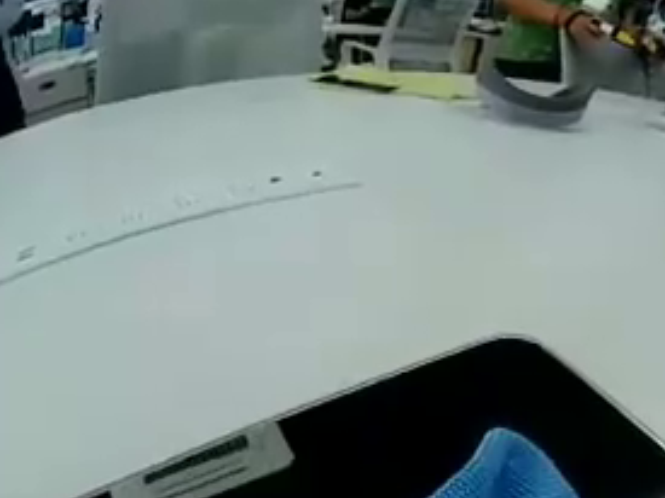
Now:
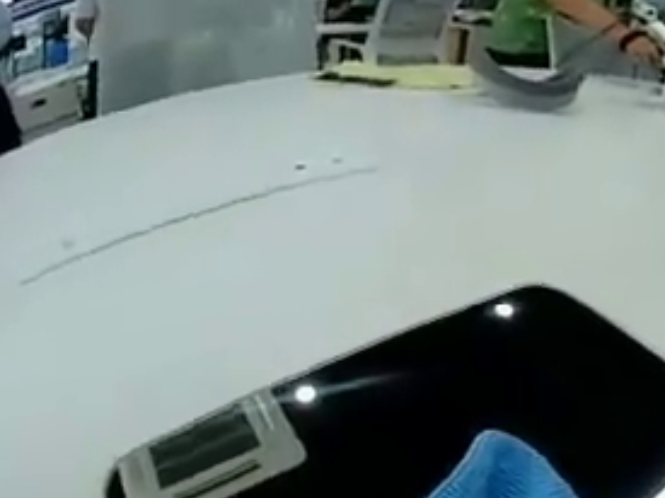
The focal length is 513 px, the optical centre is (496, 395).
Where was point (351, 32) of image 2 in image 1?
[364, 34]
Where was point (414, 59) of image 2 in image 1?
[426, 65]
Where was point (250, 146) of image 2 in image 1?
[238, 150]
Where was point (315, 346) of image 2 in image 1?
[266, 391]
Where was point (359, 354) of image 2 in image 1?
[309, 405]
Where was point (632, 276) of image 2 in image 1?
[625, 322]
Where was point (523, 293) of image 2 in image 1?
[500, 345]
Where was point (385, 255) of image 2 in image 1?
[357, 284]
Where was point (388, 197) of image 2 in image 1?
[370, 216]
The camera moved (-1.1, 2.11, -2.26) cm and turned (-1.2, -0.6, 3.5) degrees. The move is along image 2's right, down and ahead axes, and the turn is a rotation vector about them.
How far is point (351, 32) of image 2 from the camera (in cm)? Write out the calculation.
In image 1: (364, 34)
Lens distortion: too large to triangulate
Depth by eye ≈ 223.4 cm
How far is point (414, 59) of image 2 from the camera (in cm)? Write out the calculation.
In image 1: (426, 65)
Lens distortion: too large to triangulate
Depth by eye ≈ 226.2 cm
